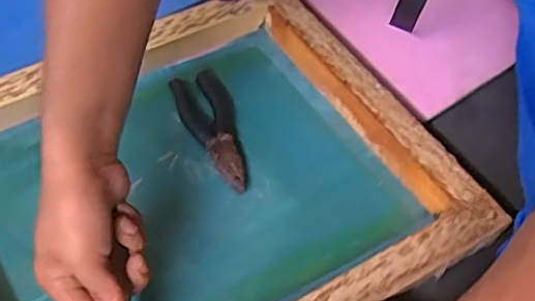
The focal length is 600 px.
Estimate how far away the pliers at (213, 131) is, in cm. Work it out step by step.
Opposite edges: (201, 70), (240, 193)
Actual span across the view: about 13.3 cm
Apparent span = sqrt((240 - 201)^2 + (193 - 70)^2) = 129 px
Depth = focal length * actual span / apparent span = 600 * 13.3 / 129 = 61.9 cm
